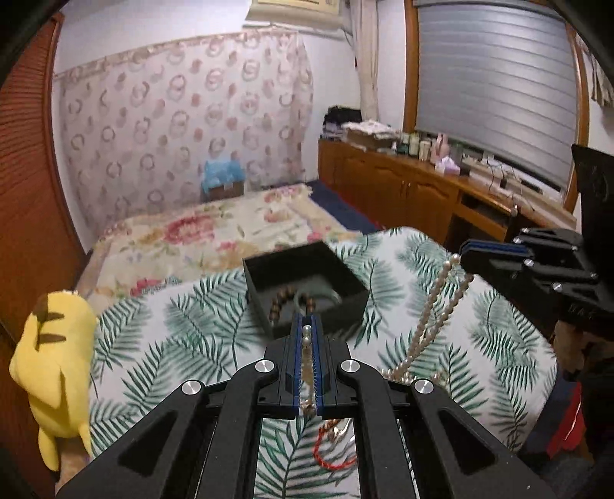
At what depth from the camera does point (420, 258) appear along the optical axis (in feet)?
1.42

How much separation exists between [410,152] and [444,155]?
352mm

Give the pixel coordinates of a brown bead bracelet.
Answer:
[284,301]

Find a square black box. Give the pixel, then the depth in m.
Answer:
(307, 280), 0.374 m

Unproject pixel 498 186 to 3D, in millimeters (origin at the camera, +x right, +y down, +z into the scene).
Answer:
(1228, -477, 1083)

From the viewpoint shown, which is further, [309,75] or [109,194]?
[309,75]

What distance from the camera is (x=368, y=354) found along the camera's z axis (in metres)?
0.27

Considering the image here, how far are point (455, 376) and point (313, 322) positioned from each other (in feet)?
0.82

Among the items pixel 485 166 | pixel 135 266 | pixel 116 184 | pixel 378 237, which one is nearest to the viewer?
pixel 378 237

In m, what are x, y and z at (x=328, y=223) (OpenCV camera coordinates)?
(0.104, -0.183, 1.138)

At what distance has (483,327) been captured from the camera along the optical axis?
0.944 ft

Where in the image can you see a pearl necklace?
(429, 307)

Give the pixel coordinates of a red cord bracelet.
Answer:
(330, 456)

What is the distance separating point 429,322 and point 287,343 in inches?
11.23

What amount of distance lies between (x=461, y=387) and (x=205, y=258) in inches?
35.88

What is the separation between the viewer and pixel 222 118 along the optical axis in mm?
1646

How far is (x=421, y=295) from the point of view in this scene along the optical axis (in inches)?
13.77

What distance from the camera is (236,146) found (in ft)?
6.07

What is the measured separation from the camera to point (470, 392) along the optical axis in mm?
209

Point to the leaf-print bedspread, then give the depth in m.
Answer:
[184,337], 0.275 m

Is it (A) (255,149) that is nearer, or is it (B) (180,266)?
(B) (180,266)

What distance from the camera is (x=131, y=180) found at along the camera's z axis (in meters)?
1.49
